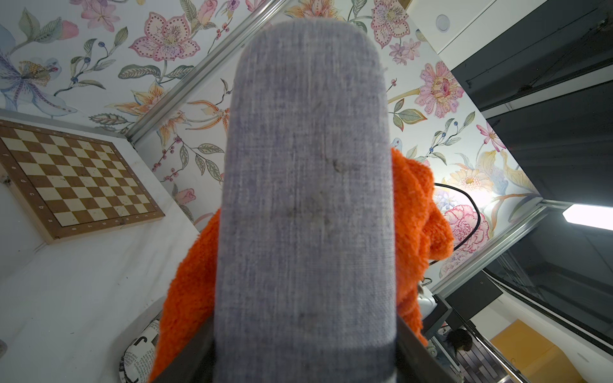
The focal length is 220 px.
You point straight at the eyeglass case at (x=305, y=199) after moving 0.0 inches right and 2.1 inches up.
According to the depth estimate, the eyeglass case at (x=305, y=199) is 2.7 inches from the camera.
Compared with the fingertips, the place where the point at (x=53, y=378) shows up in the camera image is lower.
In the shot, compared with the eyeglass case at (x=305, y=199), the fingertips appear lower.
